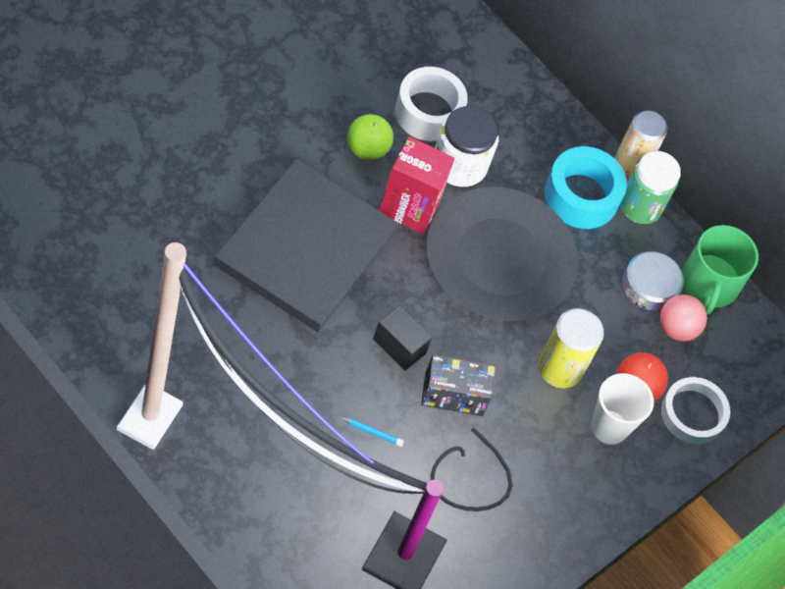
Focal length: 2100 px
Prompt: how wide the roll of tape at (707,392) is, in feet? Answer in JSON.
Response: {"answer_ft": 0.3}

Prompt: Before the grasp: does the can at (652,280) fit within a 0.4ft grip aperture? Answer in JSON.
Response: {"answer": true}

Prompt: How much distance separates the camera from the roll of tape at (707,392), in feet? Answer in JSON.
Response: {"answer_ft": 9.8}

